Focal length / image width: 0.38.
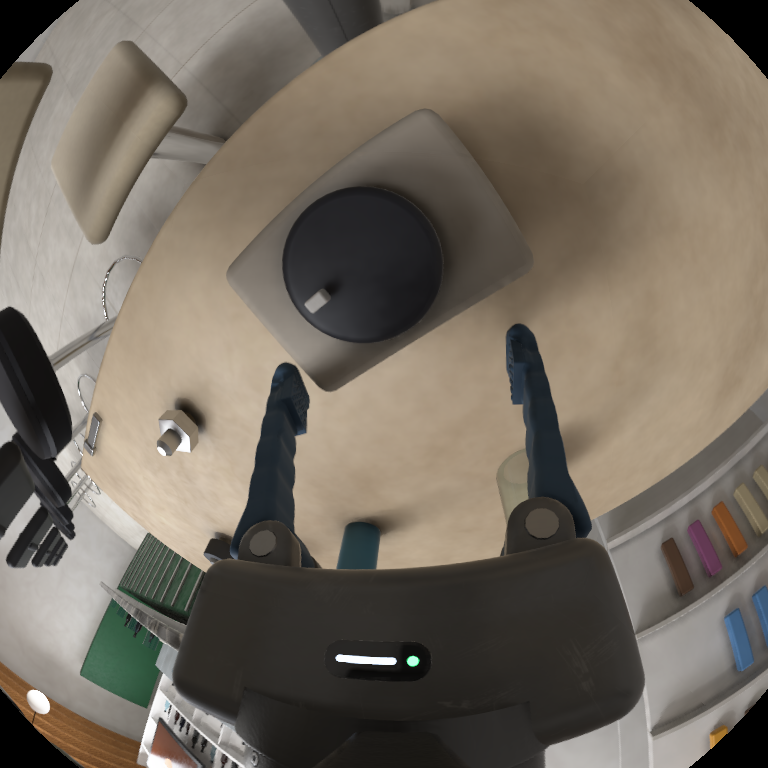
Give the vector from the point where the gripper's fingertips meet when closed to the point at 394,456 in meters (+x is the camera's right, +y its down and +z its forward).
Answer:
(-0.001, 0.082, 0.103)

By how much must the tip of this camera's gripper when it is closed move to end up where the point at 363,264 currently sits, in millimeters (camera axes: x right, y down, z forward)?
(-18, -30, -80)

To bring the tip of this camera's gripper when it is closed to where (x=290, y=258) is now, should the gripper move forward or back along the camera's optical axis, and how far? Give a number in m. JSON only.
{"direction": "back", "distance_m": 0.079}

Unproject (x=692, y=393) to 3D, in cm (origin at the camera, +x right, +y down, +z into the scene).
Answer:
(35.6, 1.1, 20.7)

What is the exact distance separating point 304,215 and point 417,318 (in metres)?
0.055

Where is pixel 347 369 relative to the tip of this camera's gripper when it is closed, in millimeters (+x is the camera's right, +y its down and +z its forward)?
(-29, 4, -29)

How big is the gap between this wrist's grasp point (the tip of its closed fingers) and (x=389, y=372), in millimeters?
56

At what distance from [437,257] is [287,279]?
0.055 metres

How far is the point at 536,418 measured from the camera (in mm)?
97

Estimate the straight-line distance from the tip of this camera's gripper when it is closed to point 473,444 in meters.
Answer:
0.132

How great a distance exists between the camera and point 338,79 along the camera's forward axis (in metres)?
0.119

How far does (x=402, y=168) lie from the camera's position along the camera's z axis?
97 millimetres

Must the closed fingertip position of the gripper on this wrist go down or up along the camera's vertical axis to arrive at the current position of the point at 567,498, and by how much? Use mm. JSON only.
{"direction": "down", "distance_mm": 43}

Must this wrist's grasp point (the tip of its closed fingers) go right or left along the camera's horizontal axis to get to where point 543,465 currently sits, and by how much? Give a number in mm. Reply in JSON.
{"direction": "right", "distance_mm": 38}

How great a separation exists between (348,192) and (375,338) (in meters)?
0.055

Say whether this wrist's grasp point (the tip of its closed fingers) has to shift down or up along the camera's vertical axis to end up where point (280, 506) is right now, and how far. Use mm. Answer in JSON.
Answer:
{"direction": "down", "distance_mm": 56}

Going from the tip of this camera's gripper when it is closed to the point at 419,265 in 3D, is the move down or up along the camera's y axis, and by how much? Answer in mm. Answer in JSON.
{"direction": "up", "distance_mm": 29}

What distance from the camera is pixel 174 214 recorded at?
0.564ft

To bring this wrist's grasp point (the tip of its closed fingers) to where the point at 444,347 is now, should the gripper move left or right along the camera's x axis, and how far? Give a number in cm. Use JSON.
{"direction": "right", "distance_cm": 3.4}

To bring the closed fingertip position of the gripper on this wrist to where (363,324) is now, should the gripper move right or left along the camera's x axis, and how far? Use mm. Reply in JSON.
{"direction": "left", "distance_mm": 19}
